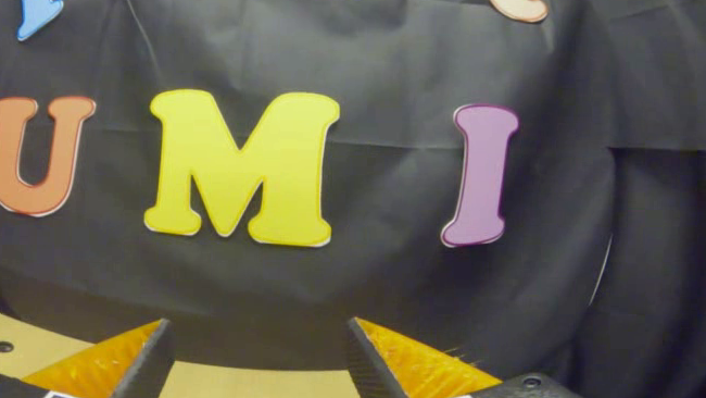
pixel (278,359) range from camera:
0.647 meters
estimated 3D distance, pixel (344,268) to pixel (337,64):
0.437 meters
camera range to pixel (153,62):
0.551 meters
